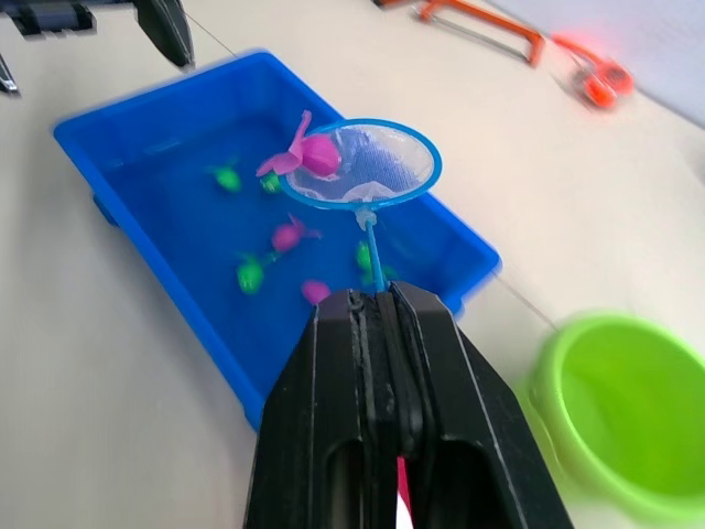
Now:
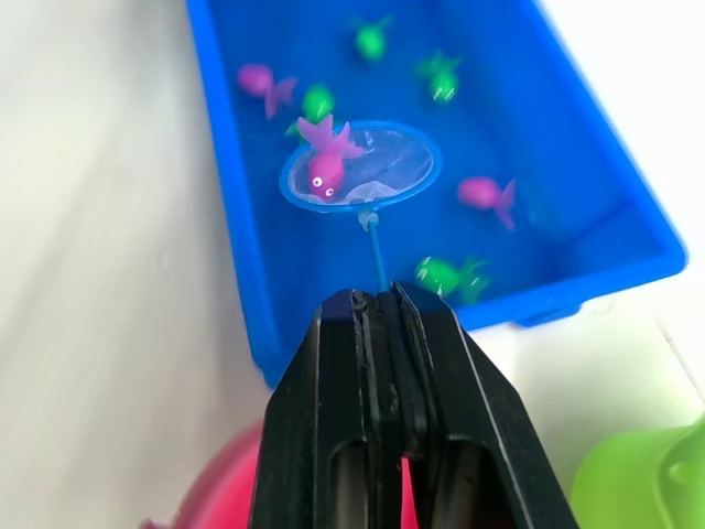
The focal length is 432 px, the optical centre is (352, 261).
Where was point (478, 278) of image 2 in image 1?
hidden
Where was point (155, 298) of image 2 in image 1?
[167, 437]
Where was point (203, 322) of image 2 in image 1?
[212, 440]
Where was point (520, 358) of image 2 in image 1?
hidden
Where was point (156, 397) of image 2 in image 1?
[198, 514]
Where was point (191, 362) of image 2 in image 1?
[215, 475]
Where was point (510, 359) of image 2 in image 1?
hidden
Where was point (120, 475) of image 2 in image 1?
out of view
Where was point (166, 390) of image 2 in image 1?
[204, 505]
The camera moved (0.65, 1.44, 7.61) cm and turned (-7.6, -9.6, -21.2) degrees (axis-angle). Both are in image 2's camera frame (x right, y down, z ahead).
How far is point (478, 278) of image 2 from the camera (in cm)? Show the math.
Match in image 1: hidden, so can't triangulate
Depth ≈ 24.2 cm
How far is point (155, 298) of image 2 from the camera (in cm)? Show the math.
Match in image 1: (167, 437)
Lens distortion: small
Corrected for the turn = (167, 437) rotated by (7.6, 9.6, 21.2) degrees = (215, 308)
Shift in x = 215 - 155 = 60 px
Pixels from centre = 215 - 352 = -137 px
Depth = (focal length · move right - pixels from centre · move ahead) / shift = (432 · 0.65 - (-137) · 7.61) / 60 = (280.8 - (-1042.57)) / 60 = 1323.37 / 60 = 22.1 cm
